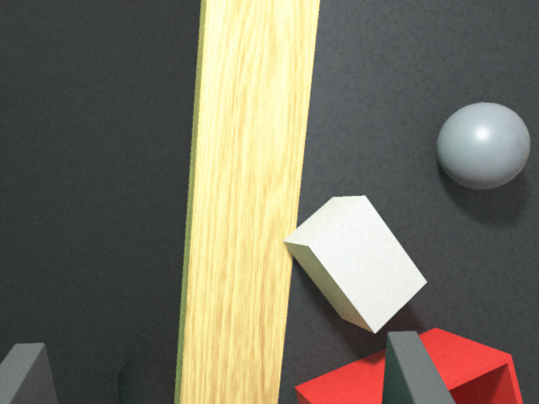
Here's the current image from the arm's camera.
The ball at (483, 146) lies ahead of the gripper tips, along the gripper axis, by 0.266 m.
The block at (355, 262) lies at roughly 0.352 m from the camera.
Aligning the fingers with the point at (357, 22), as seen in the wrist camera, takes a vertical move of 0.053 m up.
